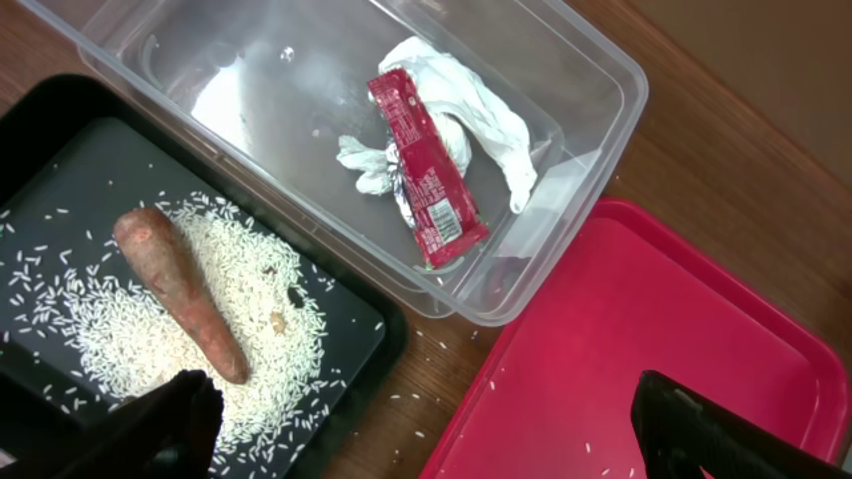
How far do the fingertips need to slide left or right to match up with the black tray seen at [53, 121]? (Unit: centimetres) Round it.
24 centimetres left

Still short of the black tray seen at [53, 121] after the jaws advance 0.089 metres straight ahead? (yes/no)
yes

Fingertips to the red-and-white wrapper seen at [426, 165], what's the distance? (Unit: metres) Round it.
0.22 metres

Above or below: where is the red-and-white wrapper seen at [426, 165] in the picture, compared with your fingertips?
above

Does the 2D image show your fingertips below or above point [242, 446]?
above

